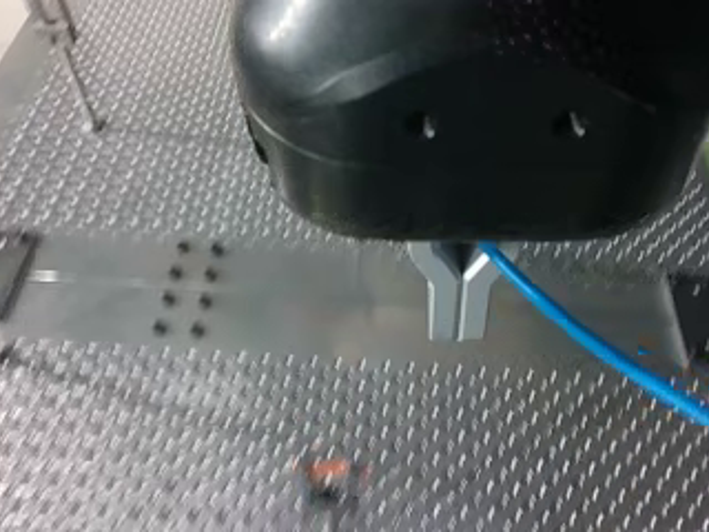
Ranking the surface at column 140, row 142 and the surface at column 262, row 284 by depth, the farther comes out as the surface at column 140, row 142.
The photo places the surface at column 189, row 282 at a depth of 0.606 m.
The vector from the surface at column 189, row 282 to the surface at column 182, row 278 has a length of 0.008 m.
